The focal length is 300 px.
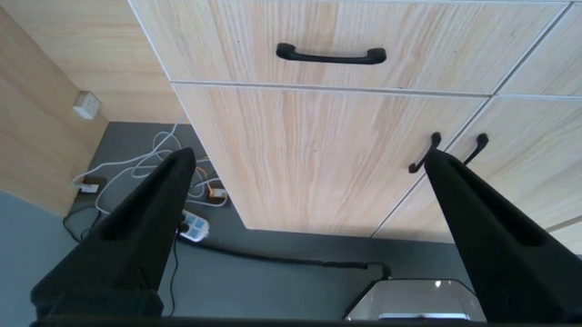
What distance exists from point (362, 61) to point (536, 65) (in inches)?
8.15

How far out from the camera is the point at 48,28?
90.0 centimetres

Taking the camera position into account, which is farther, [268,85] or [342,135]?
[342,135]

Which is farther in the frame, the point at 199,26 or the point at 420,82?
the point at 420,82

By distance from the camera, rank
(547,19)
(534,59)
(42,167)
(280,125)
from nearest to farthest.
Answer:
(547,19) < (534,59) < (280,125) < (42,167)

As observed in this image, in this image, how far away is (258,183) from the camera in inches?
27.35

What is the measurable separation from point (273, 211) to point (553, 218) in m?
0.745

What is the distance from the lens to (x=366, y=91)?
0.407 m

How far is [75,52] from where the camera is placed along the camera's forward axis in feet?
3.176

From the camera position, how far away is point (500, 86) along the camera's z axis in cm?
38.4

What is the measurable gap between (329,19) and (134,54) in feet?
2.817

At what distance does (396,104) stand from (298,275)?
0.756m

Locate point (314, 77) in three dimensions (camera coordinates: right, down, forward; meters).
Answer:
(0.032, -0.116, 0.391)

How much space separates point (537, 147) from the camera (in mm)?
499

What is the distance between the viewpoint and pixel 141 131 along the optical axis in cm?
123.6

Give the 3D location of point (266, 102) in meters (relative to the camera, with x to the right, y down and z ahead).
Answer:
(-0.033, -0.095, 0.441)

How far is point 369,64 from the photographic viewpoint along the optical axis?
346 millimetres

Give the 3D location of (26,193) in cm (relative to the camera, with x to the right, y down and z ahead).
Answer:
(-83.6, 8.4, 95.5)

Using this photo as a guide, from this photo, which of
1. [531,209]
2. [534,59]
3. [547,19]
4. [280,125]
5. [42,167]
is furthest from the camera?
[42,167]

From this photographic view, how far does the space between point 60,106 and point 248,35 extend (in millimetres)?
1033

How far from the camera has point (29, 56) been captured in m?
0.937

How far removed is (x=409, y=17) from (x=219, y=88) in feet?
0.826

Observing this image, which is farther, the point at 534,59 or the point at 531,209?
the point at 531,209
